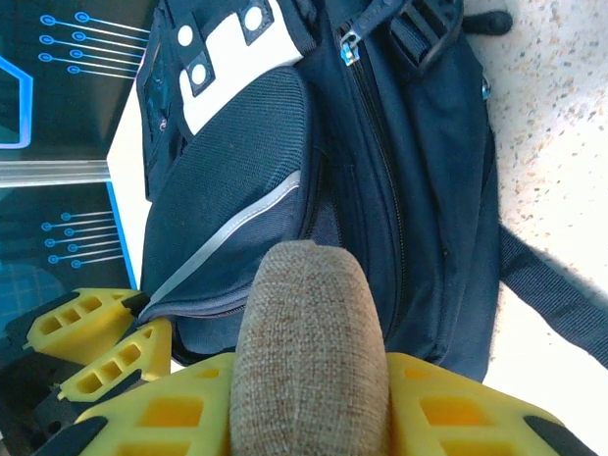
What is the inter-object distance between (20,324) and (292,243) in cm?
20.7

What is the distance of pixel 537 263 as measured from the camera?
0.199 metres

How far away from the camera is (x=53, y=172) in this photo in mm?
836

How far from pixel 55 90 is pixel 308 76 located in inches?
24.22

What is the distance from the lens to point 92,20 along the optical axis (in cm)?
54.6

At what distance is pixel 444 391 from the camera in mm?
70

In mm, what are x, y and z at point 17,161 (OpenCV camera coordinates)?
(-601, -140, 802)

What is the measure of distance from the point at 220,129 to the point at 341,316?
212 mm

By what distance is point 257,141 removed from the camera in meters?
0.227

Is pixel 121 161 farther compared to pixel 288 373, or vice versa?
pixel 121 161

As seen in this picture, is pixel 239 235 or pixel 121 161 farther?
pixel 121 161

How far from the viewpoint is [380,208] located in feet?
0.603

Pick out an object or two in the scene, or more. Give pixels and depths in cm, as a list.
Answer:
- zipper (350, 51): 20.0 cm
- pencil case (306, 316): 6.9 cm

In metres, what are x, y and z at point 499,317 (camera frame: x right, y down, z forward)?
(0.114, 0.052, 0.221)

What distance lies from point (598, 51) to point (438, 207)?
0.100m

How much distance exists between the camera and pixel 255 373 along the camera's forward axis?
2.52 inches

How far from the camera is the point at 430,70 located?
191 millimetres

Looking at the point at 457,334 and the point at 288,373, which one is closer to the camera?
the point at 288,373
